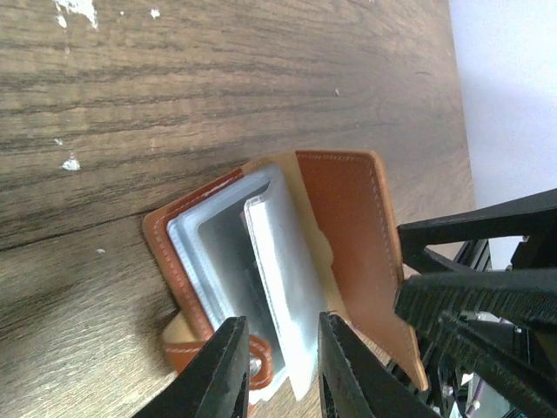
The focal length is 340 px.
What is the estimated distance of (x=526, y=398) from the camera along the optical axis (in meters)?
0.108

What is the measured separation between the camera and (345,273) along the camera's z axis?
163mm

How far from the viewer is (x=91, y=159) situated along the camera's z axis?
0.117m

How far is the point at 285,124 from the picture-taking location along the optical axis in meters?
0.202

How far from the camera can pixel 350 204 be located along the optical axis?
137mm

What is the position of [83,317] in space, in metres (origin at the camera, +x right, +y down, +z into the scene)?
(-0.065, 0.035, 0.112)

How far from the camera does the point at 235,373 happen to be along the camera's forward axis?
2.97 inches

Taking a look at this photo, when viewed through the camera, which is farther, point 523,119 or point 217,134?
point 523,119

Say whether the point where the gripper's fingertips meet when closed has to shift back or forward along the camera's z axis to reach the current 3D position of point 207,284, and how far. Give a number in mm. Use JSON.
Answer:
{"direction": "forward", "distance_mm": 39}

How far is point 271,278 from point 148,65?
0.098 meters

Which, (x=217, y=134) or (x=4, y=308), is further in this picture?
(x=217, y=134)

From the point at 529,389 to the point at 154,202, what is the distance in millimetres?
145

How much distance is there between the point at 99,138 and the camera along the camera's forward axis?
120mm

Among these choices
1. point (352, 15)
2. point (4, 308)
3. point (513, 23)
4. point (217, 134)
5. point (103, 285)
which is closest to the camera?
point (4, 308)

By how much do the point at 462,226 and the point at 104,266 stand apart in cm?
14.6

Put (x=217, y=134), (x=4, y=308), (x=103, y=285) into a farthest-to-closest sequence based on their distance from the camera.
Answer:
(x=217, y=134) → (x=103, y=285) → (x=4, y=308)

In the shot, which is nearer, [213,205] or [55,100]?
[55,100]

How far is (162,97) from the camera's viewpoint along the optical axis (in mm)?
140

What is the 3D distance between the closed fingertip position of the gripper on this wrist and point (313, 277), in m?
0.074

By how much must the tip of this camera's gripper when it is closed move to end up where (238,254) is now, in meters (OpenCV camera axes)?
(-0.019, -0.017, 0.048)

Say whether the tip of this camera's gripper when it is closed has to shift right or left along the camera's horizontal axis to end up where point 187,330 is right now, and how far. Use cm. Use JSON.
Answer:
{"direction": "left", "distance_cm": 3.9}

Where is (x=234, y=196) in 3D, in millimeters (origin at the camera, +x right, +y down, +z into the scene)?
(-20, -6, 142)

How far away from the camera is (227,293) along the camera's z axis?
138 mm

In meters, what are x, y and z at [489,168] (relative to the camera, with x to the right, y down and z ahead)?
(0.383, -0.080, 0.625)

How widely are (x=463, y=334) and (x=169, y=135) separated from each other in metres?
0.134

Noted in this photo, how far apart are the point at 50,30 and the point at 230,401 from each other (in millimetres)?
125

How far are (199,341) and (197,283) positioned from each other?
2.2 cm
